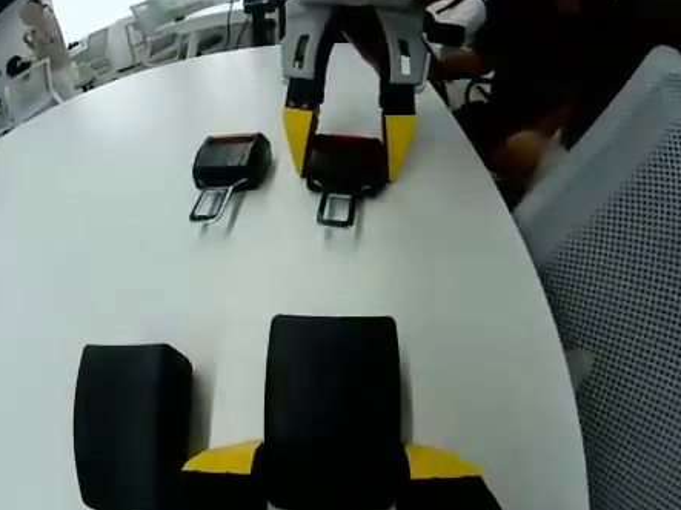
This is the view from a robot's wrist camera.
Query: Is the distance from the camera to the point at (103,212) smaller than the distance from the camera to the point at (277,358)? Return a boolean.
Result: False
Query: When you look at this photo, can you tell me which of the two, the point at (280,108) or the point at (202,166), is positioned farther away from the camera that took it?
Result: The point at (280,108)
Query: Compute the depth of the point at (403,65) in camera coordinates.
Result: 197 mm
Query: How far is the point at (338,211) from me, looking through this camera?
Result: 203 mm
